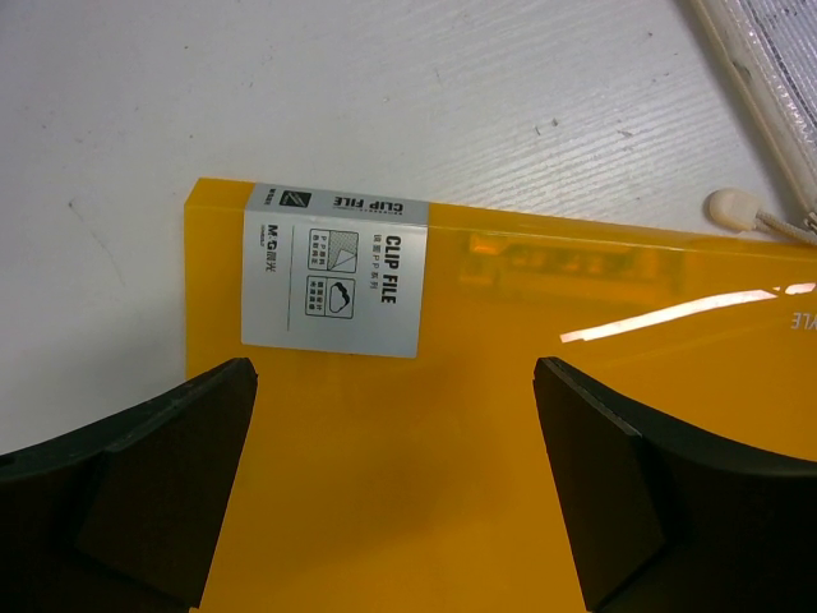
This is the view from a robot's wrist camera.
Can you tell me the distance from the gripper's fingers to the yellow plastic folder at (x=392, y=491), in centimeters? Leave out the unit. 9.0
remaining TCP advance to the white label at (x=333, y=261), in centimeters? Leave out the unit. 5.6
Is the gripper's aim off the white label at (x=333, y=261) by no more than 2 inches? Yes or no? Yes
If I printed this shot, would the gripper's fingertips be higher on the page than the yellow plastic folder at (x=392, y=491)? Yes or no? Yes
